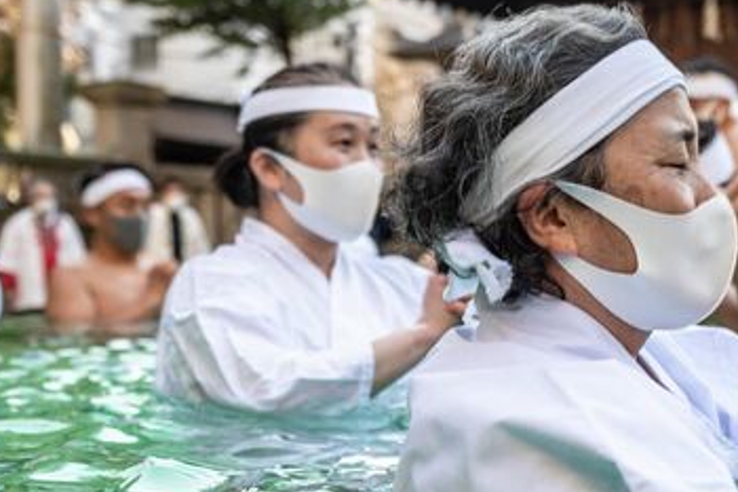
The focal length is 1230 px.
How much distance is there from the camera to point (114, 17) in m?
41.0

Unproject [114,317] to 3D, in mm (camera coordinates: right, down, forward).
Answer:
(-1602, 462, 8138)

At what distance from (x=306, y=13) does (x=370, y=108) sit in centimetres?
2293

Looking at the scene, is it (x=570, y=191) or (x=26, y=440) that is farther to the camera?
(x=26, y=440)

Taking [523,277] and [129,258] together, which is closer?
[523,277]

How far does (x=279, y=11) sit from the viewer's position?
88.9ft

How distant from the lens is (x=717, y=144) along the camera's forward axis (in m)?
4.38

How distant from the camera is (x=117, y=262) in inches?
330

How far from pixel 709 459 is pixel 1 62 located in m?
28.4

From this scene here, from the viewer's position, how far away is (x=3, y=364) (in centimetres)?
636

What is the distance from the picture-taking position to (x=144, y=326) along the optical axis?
8.07 m

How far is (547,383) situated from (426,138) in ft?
2.06

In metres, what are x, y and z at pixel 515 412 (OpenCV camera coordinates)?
(0.23, 0.26, 1.93)

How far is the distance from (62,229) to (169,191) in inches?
105

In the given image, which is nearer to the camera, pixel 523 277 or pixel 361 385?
pixel 523 277

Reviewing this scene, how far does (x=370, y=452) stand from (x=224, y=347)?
0.71 metres

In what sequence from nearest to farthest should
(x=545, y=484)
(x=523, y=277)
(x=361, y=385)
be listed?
(x=545, y=484)
(x=523, y=277)
(x=361, y=385)

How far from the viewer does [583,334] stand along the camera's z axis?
7.13 feet

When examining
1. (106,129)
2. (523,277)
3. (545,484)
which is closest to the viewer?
(545,484)

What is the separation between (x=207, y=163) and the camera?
104 ft

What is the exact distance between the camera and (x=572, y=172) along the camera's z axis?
7.21ft

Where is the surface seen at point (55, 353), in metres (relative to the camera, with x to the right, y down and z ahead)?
(-1.67, 0.58, 6.90)

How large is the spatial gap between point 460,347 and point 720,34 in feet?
38.1
